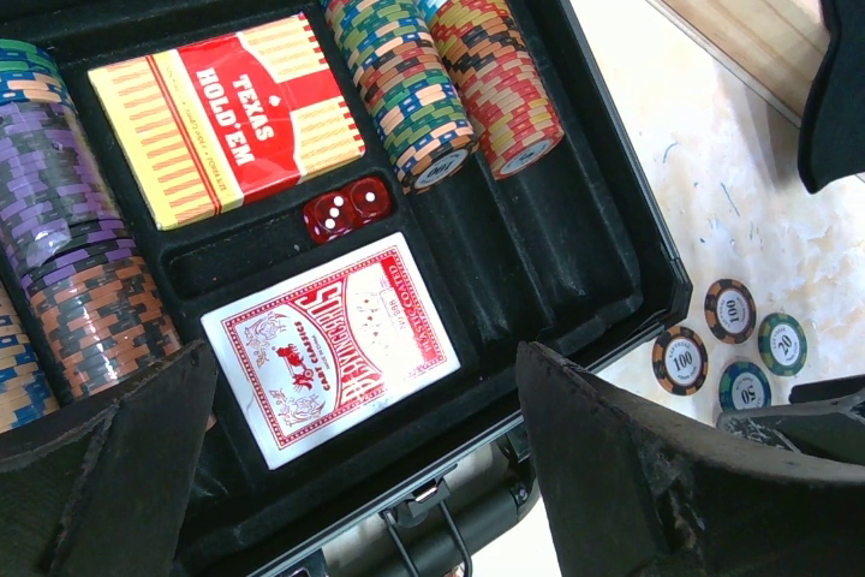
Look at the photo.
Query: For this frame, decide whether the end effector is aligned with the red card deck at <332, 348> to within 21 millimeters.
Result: Nope.
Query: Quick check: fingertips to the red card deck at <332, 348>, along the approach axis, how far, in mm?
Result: ~35 millimeters.
